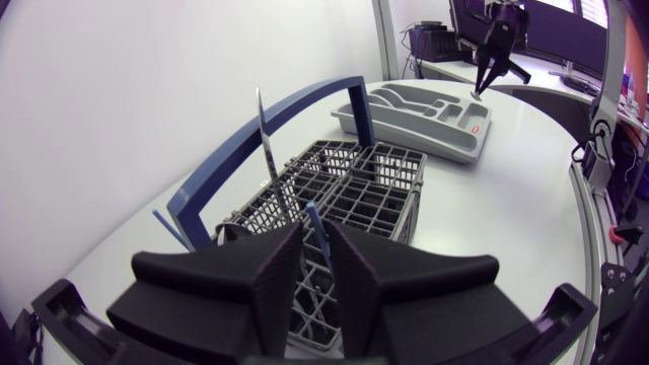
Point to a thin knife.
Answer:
(265, 142)

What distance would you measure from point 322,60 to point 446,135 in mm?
668

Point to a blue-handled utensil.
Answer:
(320,232)

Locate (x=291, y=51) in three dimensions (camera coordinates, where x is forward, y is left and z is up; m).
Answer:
(0.783, 0.088, 0.428)

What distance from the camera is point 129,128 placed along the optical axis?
435 millimetres

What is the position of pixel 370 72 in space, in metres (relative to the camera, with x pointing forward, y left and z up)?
(1.221, -0.320, 0.535)

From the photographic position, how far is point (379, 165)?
23.5cm

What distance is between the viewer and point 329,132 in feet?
1.977

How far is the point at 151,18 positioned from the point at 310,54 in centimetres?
62.6

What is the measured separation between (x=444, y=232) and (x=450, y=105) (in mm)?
384

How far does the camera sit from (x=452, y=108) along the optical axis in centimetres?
51.0

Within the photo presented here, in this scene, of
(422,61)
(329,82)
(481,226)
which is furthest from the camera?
(422,61)

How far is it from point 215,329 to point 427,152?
468 millimetres

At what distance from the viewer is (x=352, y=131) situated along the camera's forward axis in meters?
0.556

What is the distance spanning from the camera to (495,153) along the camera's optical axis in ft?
1.235

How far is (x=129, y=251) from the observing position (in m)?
0.350

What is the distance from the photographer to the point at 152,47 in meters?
0.425

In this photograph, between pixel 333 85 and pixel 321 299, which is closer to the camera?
pixel 321 299

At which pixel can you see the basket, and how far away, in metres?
(354, 193), 0.211 metres

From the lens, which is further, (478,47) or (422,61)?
(422,61)
